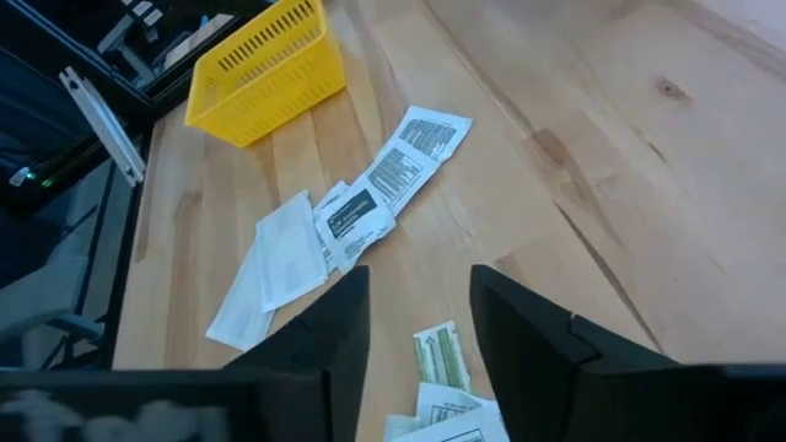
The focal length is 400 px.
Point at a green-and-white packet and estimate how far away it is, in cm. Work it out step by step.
Position in the image: (437, 356)
Edge pixels: (432, 328), (448, 386)
Apparent size = sqrt((448 - 432)^2 + (386 - 328)^2) = 60 px
Physical size: about 3.0 cm
Distance = focal length * physical size / apparent size = 400 * 3.0 / 60 = 20.0 cm
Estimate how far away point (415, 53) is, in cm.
33.8
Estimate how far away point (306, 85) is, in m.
0.345
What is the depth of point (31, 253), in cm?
231.8
